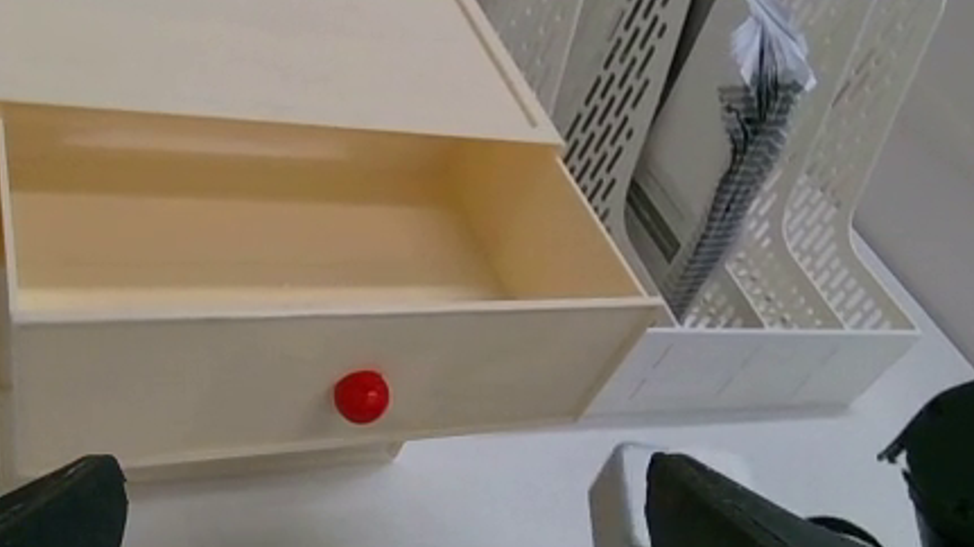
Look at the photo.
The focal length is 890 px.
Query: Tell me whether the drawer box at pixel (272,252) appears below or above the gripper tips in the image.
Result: Above.
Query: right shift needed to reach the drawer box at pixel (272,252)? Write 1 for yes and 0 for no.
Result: 0
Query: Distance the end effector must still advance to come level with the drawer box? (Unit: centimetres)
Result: 20.0 centimetres.
